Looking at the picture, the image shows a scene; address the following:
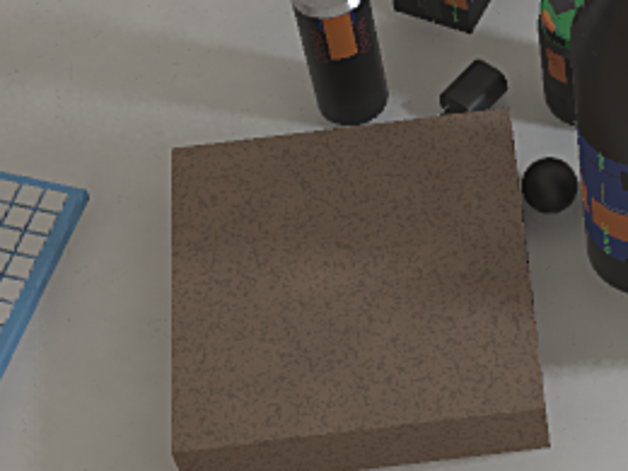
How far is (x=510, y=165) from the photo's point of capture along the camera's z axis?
1377 mm

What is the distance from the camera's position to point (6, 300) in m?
1.430

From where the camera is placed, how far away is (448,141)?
1.396 m

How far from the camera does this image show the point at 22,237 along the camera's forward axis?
1.454 m

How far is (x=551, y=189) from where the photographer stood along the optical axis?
4.548 feet

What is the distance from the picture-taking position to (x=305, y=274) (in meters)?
1.354

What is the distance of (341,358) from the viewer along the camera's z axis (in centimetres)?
131.4

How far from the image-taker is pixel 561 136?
1.452 metres

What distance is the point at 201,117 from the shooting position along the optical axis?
1511mm

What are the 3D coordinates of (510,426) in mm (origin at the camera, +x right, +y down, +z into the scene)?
(125, 122, 1290)
